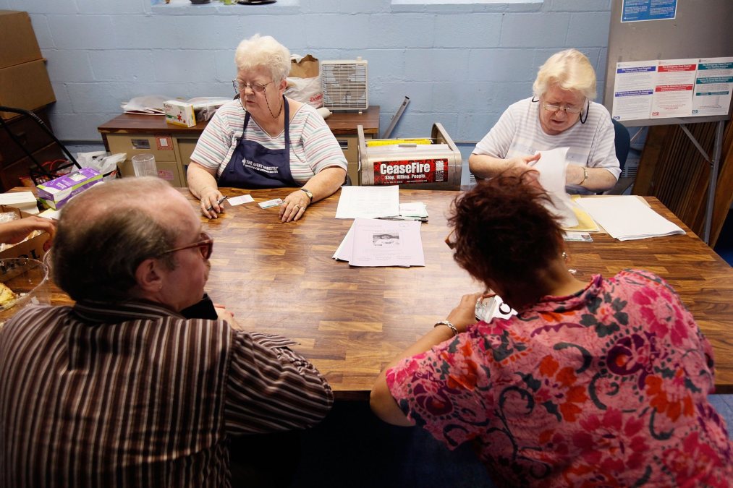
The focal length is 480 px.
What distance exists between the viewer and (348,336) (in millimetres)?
1245

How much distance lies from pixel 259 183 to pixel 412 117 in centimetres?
162

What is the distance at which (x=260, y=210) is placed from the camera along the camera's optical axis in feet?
6.38

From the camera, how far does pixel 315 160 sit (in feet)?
7.24

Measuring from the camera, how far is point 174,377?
828mm

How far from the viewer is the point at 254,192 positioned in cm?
210

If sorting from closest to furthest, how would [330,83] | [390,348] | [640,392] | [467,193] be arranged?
[640,392] < [467,193] < [390,348] < [330,83]

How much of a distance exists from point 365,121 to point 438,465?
2144 mm

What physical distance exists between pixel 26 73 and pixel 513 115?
312 centimetres

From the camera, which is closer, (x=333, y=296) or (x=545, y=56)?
(x=333, y=296)

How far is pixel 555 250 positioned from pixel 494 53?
2.71m

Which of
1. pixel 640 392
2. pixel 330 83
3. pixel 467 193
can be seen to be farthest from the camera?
pixel 330 83

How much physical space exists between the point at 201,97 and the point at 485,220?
2961 mm

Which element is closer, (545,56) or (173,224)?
(173,224)

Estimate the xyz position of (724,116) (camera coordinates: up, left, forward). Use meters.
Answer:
(0.71, -2.01, 2.70)

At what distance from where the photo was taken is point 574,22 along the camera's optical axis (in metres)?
3.11

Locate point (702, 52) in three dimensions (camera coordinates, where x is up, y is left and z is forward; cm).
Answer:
(104, -183, 263)

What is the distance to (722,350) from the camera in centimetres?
117

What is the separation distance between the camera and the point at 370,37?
3.23m

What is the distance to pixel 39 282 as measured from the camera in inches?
57.2

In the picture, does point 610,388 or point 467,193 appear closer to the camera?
point 610,388

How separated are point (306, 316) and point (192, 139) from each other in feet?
7.01

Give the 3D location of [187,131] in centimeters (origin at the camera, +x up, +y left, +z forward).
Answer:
(70, 111, 300)
